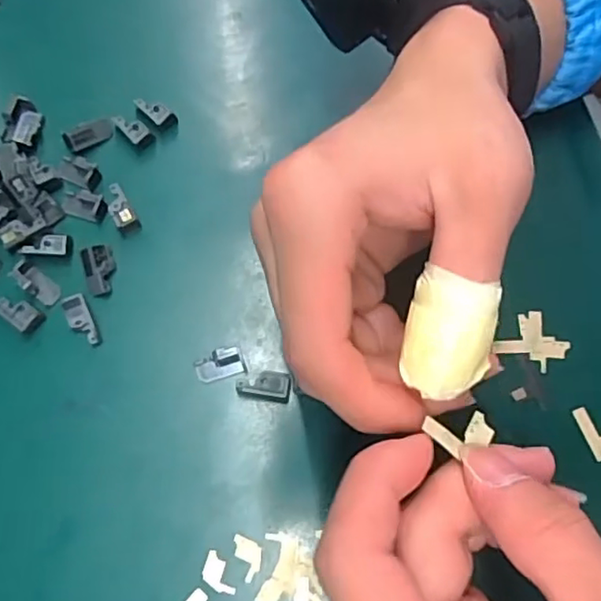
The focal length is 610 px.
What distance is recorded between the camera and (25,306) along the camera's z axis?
269mm

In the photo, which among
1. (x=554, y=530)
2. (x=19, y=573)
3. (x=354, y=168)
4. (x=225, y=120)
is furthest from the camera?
(x=225, y=120)

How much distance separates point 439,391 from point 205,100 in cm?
20.2

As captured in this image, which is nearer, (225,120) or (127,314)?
(127,314)

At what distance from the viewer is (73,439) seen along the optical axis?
254 mm

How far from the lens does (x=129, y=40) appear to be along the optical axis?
1.039ft

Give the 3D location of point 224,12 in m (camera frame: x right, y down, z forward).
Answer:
(-0.040, -0.153, 0.325)

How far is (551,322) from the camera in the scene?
268 millimetres

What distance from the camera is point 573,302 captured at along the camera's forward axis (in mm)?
270

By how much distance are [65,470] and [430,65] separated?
20.9 centimetres

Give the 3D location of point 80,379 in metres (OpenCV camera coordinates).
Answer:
(-0.095, 0.034, 0.263)

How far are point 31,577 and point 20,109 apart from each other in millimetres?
212

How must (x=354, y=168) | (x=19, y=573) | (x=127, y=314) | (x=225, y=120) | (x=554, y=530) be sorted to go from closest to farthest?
1. (x=554, y=530)
2. (x=354, y=168)
3. (x=19, y=573)
4. (x=127, y=314)
5. (x=225, y=120)

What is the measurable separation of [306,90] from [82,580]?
241 mm

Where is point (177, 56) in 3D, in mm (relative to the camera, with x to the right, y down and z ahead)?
(-64, -126, 316)

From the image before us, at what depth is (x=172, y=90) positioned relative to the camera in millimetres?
306

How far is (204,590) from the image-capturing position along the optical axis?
0.776 feet

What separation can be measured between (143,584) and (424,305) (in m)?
0.16

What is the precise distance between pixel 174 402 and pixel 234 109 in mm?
148

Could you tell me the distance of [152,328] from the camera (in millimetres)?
270

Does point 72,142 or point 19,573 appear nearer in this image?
point 19,573

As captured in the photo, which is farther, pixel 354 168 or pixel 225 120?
pixel 225 120

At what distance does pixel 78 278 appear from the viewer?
27.4 cm
